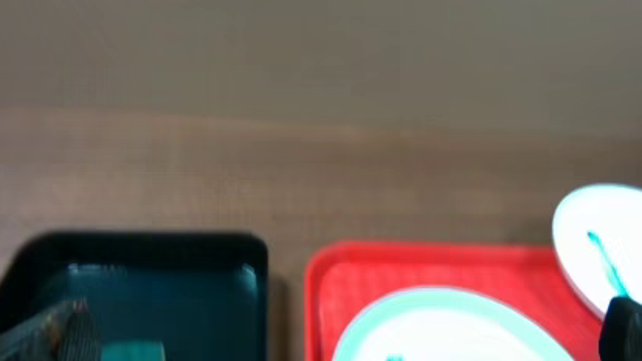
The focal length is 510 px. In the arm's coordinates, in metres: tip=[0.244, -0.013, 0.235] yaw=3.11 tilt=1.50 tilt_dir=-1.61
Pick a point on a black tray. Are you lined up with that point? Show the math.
Black tray: at (172, 285)
Going straight down, the gripper lands: below the picture
Error right in the picture: about -0.117 m
Error up in the picture: about 0.230 m
Picture right, in the arm's axes = (cos(yaw), sin(yaw)) = (cos(3.11), sin(3.11)) = (-1.000, 0.032)
Picture up, in the arm's axes = (-sin(yaw), cos(yaw)) = (-0.032, -1.000)
Move = error right * picture right + error up * picture up = -0.117 * (-1.000, 0.032) + 0.230 * (-0.032, -1.000) = (0.110, -0.234) m
Goal = tip + move = (0.244, -0.013) + (0.110, -0.234) = (0.354, -0.247) m
Length of the move = sqrt(0.110^2 + (-0.234)^2) = 0.259 m
Lined up (within 0.02 m)? 0.259 >= 0.02, so no
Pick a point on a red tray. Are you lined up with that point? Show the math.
Red tray: at (358, 270)
Going straight down, the gripper lands: below the picture
Error right in the picture: about 0.037 m
Error up in the picture: about 0.268 m
Picture right, in the arm's axes = (cos(yaw), sin(yaw)) = (cos(3.11), sin(3.11)) = (-1.000, 0.032)
Picture up, in the arm's axes = (-sin(yaw), cos(yaw)) = (-0.032, -1.000)
Move = error right * picture right + error up * picture up = 0.037 * (-1.000, 0.032) + 0.268 * (-0.032, -1.000) = (-0.046, -0.267) m
Goal = tip + move = (0.244, -0.013) + (-0.046, -0.267) = (0.198, -0.280) m
Length of the move = sqrt((-0.046)^2 + (-0.267)^2) = 0.271 m
Lined up (within 0.02 m)? 0.271 >= 0.02, so no
